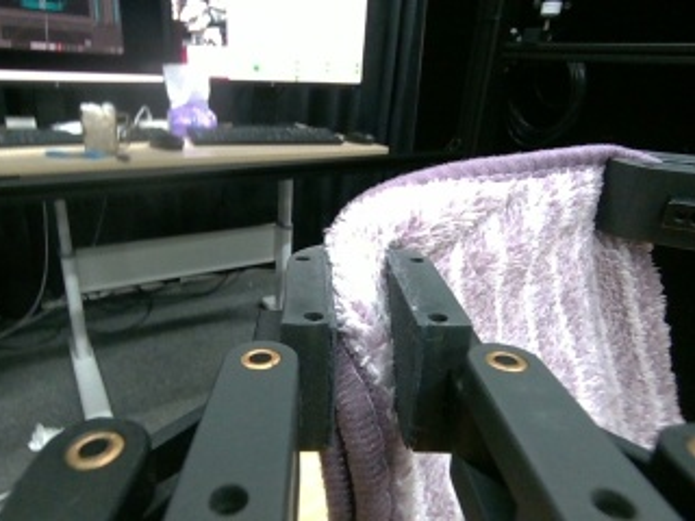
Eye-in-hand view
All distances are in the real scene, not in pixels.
- distance the spot at x=207, y=363 to the spot at x=348, y=402: 1.57 m.
- the spot at x=181, y=137 to the spot at x=131, y=77 dist: 0.33 m.
- farther from lens, the spot at x=253, y=72 or the spot at x=27, y=420: The spot at x=253, y=72.
- lens-to-spot at x=348, y=402 distance: 0.09 m.
- farther one between the spot at x=18, y=346 and the spot at x=131, y=77: The spot at x=18, y=346.
- the spot at x=181, y=137 z-depth: 1.18 m.
